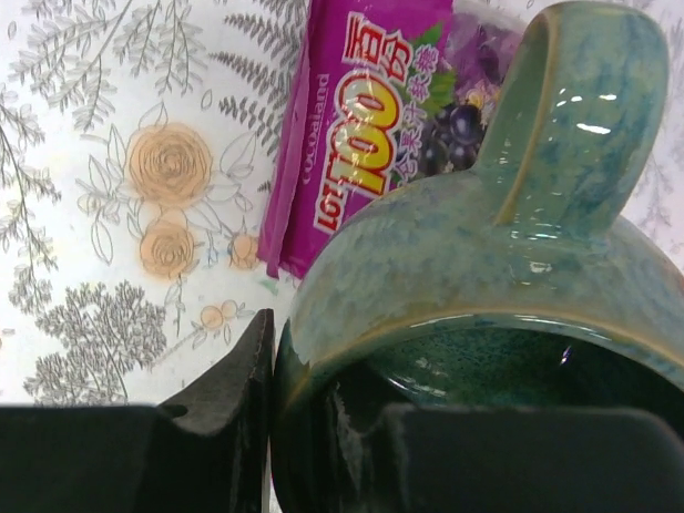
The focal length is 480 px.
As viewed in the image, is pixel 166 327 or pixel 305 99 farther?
pixel 166 327

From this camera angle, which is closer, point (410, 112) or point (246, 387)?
point (246, 387)

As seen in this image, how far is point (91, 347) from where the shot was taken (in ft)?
0.736

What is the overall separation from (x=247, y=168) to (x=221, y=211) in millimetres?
25

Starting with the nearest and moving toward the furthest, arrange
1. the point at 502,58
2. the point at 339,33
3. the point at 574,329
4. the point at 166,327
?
the point at 574,329 < the point at 339,33 < the point at 502,58 < the point at 166,327

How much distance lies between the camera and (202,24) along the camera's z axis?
0.217 meters

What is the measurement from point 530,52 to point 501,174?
0.022 m

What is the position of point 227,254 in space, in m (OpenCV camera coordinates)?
(-0.059, -0.001, 0.244)

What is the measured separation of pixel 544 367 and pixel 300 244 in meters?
0.106

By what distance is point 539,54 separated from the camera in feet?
0.283

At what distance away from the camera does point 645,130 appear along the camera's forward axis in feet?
0.280

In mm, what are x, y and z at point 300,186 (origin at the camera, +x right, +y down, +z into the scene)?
(-17, -29, 196)

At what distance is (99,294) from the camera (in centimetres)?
22.1

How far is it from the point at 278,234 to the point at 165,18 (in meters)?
0.113

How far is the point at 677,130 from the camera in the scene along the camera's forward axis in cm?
35.7

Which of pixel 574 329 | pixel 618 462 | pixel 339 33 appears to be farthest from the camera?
pixel 339 33

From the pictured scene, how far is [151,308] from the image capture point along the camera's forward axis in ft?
0.765

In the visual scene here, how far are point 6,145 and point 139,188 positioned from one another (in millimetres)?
58

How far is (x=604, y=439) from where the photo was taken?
35 mm

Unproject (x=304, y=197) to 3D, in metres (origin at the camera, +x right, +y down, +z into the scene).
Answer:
(-0.016, -0.024, 0.195)

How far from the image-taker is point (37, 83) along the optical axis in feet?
0.638

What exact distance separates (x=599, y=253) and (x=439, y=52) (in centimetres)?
12.9

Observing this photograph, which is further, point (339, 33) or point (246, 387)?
point (339, 33)
